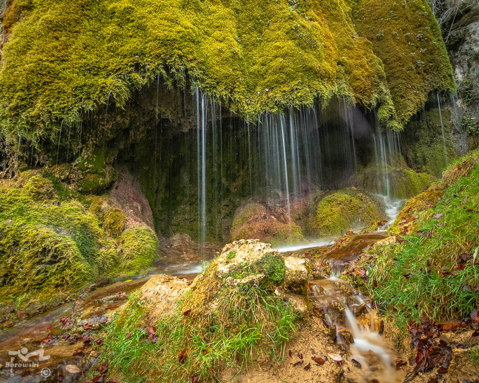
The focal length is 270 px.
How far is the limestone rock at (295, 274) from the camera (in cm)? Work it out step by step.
Opposite edges: (295, 257), (295, 291)
True size ~ 37.7 cm
Size in pixels = 291 - 257 = 34 px
Depth = focal length * true size / size in pixels = 270 * 37.7 / 34 = 299.4 cm
